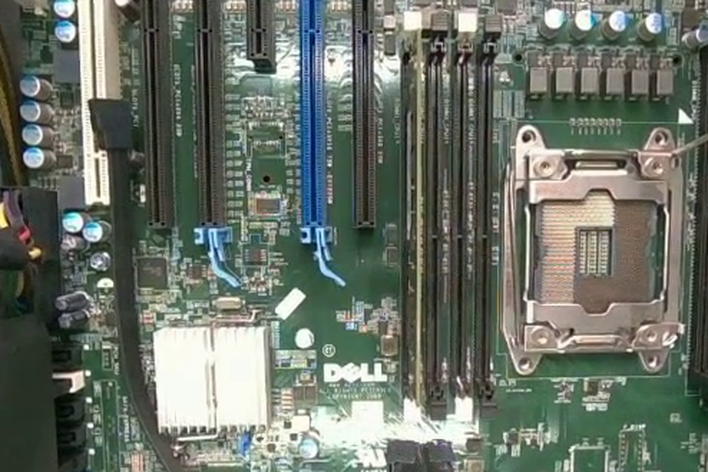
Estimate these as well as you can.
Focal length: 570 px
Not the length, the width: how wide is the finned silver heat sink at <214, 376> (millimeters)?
45 millimeters
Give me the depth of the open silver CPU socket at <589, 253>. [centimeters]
23.5 centimeters
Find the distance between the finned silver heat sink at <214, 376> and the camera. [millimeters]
226 millimeters
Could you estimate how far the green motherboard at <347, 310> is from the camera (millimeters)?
235 millimeters
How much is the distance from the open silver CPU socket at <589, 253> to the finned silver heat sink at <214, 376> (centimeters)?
16.2 centimeters
